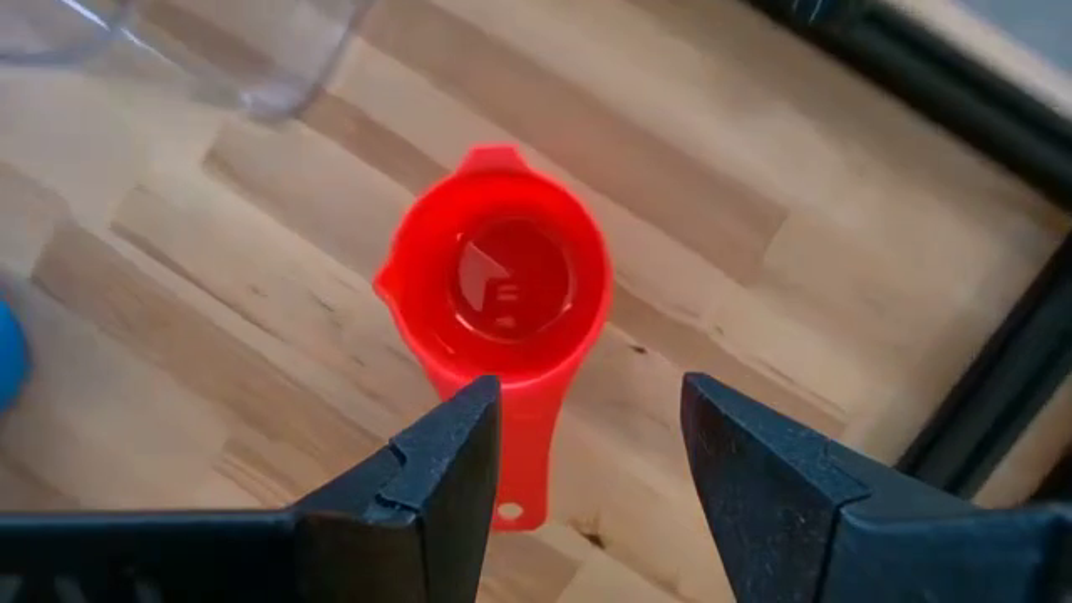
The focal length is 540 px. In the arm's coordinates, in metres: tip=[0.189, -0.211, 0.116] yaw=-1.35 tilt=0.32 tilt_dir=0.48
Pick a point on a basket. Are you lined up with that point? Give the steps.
Basket: pixel (203, 42)
Going straight down, the gripper lands at: (596, 344)
Gap right in the image ≈ -0.174 m
Gap up in the image ≈ 0.127 m
Image right, in the arm's axes = (cos(yaw), sin(yaw)) = (cos(-1.35), sin(-1.35)) = (0.219, -0.976)
Image up, in the arm's axes = (-sin(yaw), cos(yaw)) = (0.976, 0.219)
Move = gap right * image right + gap up * image up = -0.174 * (0.219, -0.976) + 0.127 * (0.976, 0.219) = (0.086, 0.198) m
Goal = tip + move = (0.189, -0.211) + (0.086, 0.198) = (0.275, -0.013) m
Distance to move = sqrt(0.086^2 + 0.198^2) = 0.216 m
Lined up (within 0.02 m)? 0.216 >= 0.02, so no
